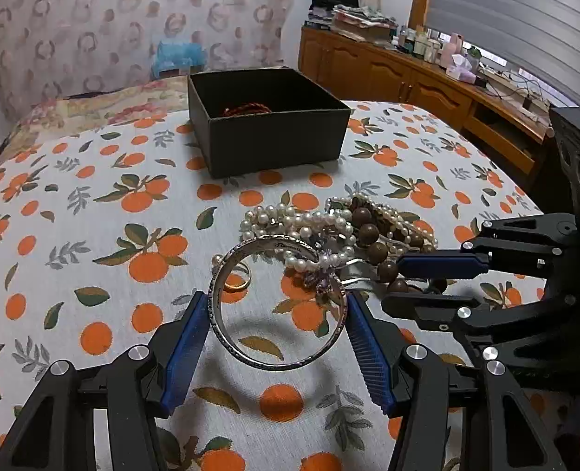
What's the extra depth of point (308,70) beyond point (433,243) (centimetres)? Answer in JSON.

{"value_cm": 181.3}

depth from camera for point (145,270)
(in centimetres) Answer in JSON.

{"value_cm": 16.5}

Which one is less deep in the scene, point (415,384) or point (199,362)? Answer in JSON.

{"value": "point (415,384)"}

How far away does point (116,57) sit from the point where this was shot (centimetres)? Answer in JSON.

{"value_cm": 138.9}

What is the direct line distance between point (116,57) and point (433,243) (centimetres)? Answer in JSON.

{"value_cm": 211.6}

Estimate the camera's range to point (406,45). (in centimetres) Answer in JSON.

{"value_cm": 146.5}

